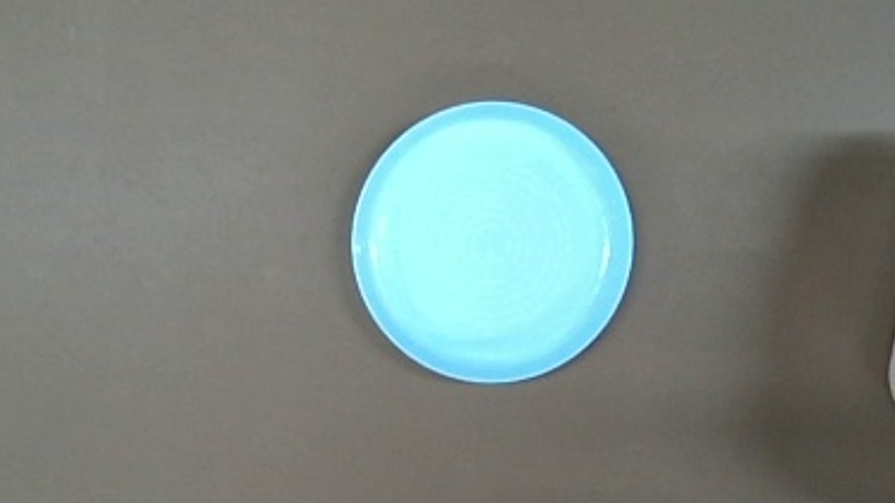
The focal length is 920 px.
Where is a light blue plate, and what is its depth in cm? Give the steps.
Pixel: (494, 233)
Edge pixels: (352, 242), (632, 242)
Apparent span = 632 − 352 = 280 px
True span ≈ 18.7 cm
Depth = focal length × true span / apparent span = 920 × 18.7 / 280 = 61.4 cm
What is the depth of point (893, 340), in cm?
63.1
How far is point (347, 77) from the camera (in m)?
0.619
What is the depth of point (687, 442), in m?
0.637
